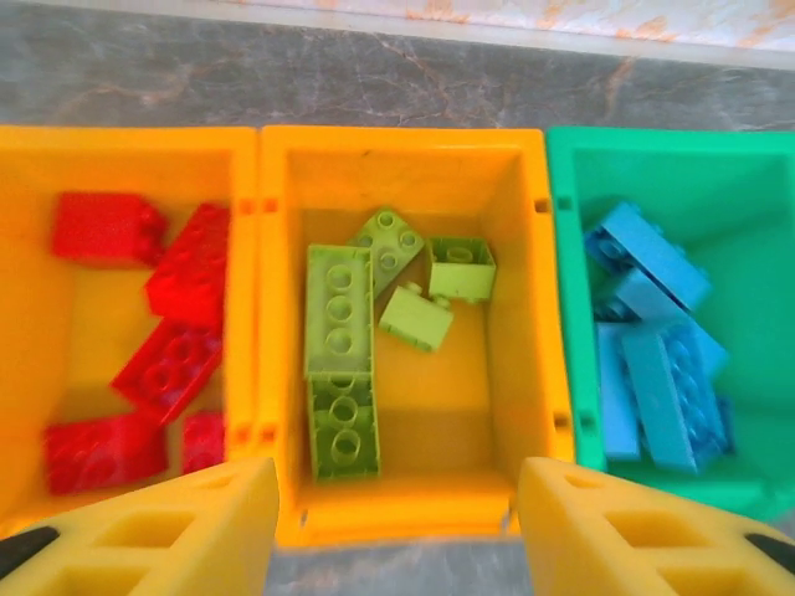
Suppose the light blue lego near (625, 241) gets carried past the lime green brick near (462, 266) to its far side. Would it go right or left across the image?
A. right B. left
B
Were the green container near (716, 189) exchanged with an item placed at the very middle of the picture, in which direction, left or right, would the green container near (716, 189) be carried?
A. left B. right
A
